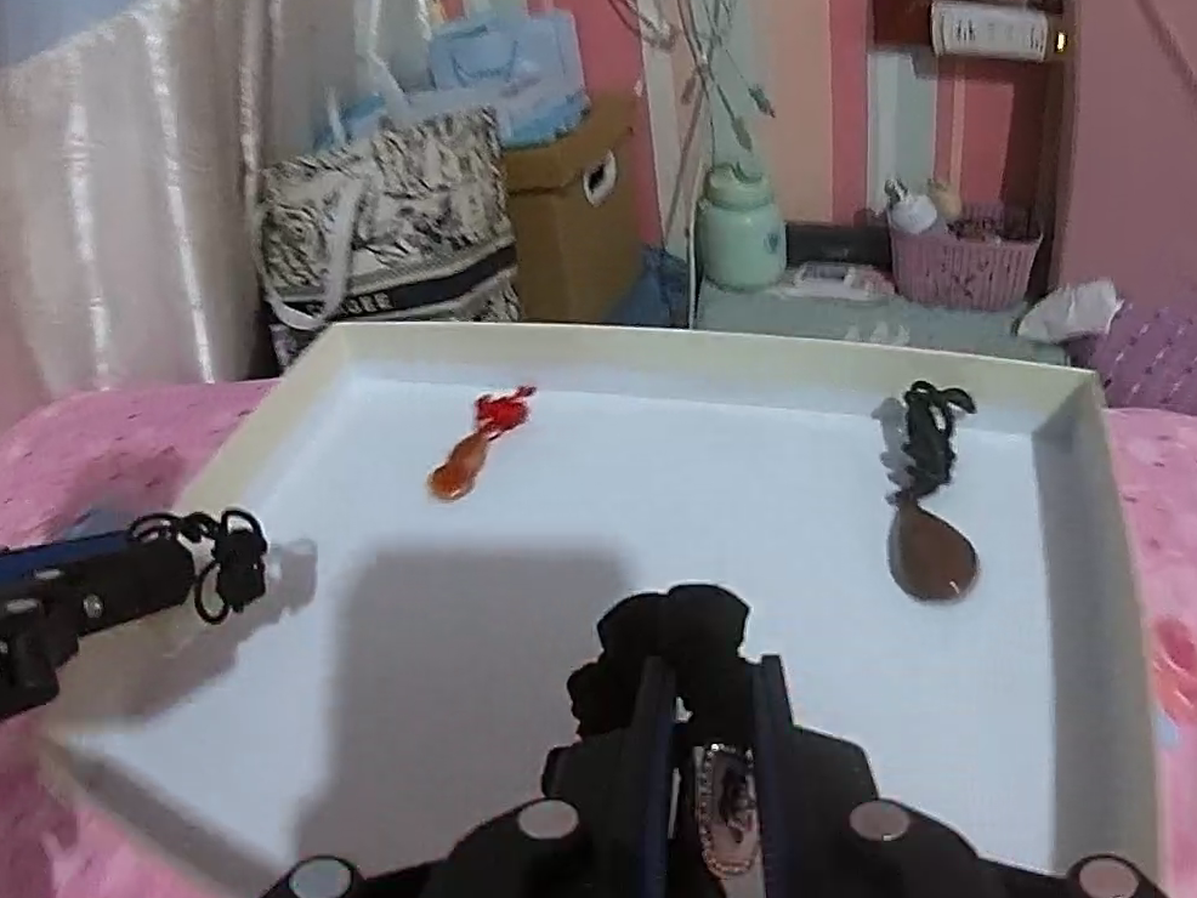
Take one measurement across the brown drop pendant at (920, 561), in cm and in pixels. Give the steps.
True span ≈ 2.6 cm
Edges: (902, 589), (948, 523)
Span in pixels = √((948 - 902)² + (589 - 523)²) = 80 px
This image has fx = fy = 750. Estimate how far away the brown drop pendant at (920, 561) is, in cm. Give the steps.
Distance = focal length × true span / span in pixels = 750 × 2.6 / 80 = 24.4 cm
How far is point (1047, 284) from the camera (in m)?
0.863
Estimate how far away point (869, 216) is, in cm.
96.8
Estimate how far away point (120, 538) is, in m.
0.157
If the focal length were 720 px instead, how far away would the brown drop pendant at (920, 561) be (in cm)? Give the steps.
Distance = focal length × true span / span in pixels = 720 × 2.6 / 80 = 23.4 cm
